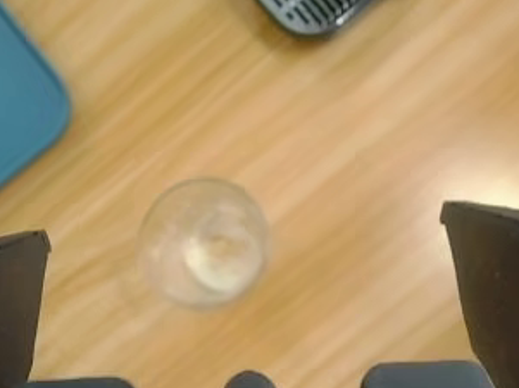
the cup width, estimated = 9.1 cm
